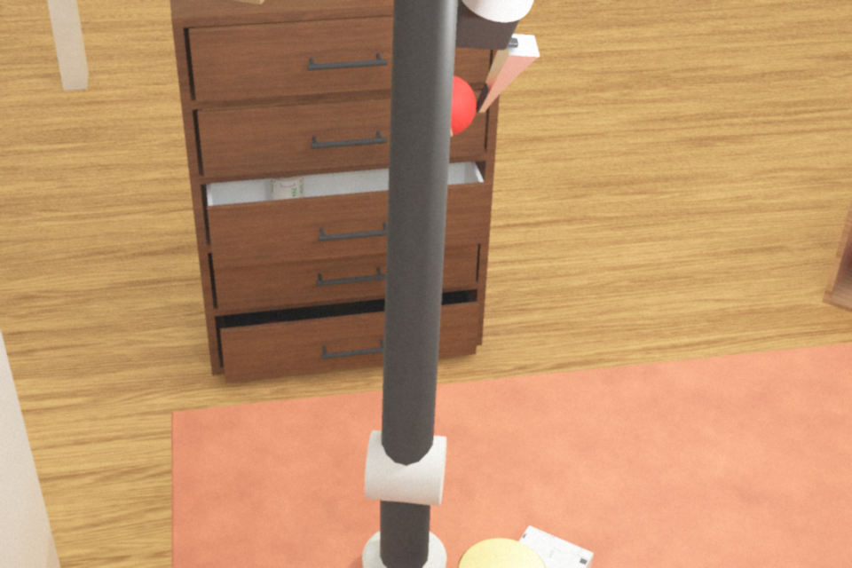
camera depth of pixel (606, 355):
2.50 m
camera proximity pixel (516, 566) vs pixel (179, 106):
Pixel (516, 566)
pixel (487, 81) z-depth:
1.19 m
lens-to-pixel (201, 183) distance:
2.14 m
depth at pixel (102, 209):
2.91 m
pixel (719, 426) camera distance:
1.34 m
